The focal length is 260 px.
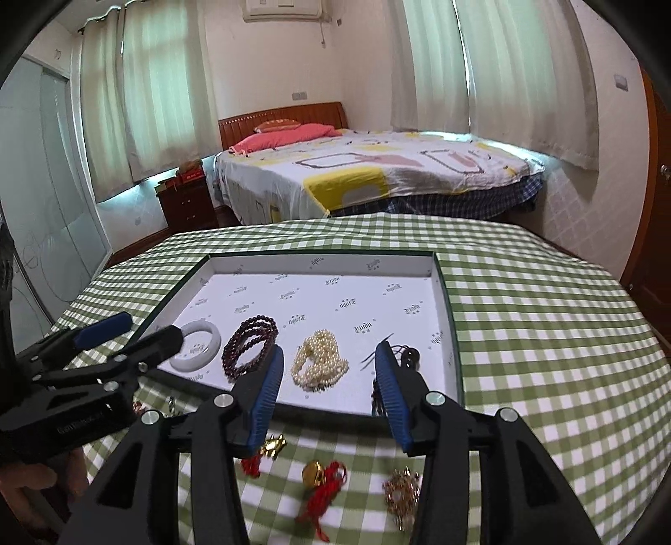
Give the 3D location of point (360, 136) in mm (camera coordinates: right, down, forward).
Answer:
(249, -1175, 1732)

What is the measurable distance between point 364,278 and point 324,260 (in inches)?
2.21

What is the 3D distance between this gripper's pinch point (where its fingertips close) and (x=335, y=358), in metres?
0.09

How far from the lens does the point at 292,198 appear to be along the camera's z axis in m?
0.57

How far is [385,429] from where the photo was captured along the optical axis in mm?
158

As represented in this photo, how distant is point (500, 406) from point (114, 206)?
9.305 ft

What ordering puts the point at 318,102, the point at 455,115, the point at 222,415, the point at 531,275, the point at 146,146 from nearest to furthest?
the point at 222,415 → the point at 531,275 → the point at 455,115 → the point at 146,146 → the point at 318,102

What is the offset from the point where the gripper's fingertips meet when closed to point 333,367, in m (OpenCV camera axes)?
(0.004, 0.029, 0.079)

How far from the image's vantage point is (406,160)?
2.356 ft

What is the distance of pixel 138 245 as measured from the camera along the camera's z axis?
2021mm

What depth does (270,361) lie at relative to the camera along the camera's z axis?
0.337ft

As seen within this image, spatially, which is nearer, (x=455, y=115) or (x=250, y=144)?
(x=455, y=115)

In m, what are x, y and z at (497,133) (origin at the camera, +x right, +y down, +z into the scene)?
(1.018, -0.928, 1.079)

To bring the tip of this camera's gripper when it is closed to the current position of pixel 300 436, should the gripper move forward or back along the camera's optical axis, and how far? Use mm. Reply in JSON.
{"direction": "forward", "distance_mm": 41}

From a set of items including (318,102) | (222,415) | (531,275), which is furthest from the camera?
(318,102)

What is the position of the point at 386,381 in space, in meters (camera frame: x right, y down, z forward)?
(0.024, 0.038, 0.100)

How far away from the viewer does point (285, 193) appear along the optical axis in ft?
2.03

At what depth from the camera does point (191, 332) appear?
274 millimetres

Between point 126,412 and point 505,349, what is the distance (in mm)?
287

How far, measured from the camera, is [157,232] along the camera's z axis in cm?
209.9

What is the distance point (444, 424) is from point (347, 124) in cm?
306.4

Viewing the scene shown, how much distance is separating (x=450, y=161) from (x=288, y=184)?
0.64 m

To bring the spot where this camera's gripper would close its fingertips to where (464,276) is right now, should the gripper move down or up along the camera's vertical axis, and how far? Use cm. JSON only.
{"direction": "up", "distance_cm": 5.1}

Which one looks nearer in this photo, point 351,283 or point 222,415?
point 222,415

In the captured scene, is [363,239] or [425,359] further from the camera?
[363,239]

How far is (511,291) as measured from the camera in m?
0.27

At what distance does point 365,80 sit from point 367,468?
2.80m
